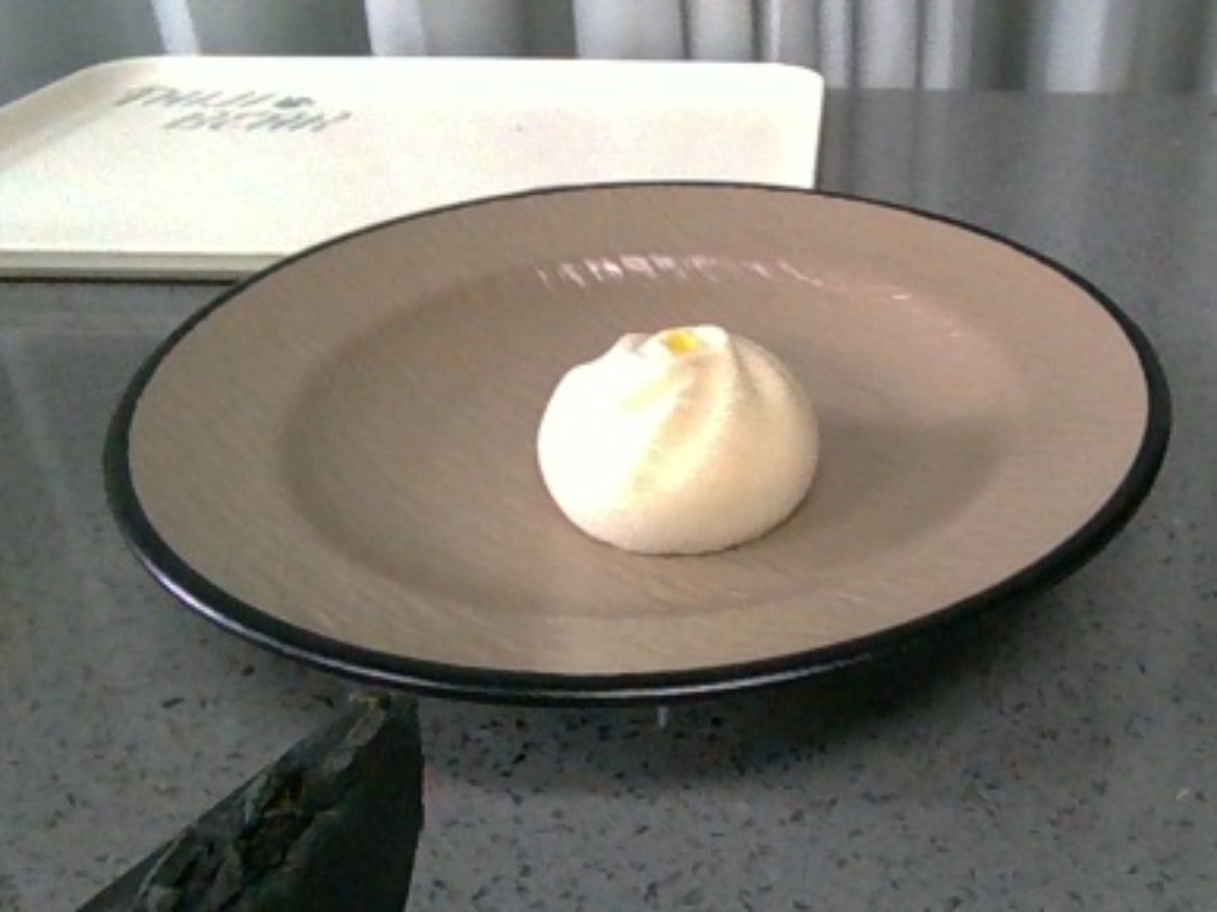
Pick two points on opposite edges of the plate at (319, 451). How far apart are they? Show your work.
Real size: about 21.0 cm
Edges: (107, 460), (1169, 423)
Size in pixels = sqrt((1169 - 107)^2 + (460 - 423)^2) = 1063 px
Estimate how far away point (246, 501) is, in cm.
24.6
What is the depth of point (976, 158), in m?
0.58
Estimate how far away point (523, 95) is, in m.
0.65
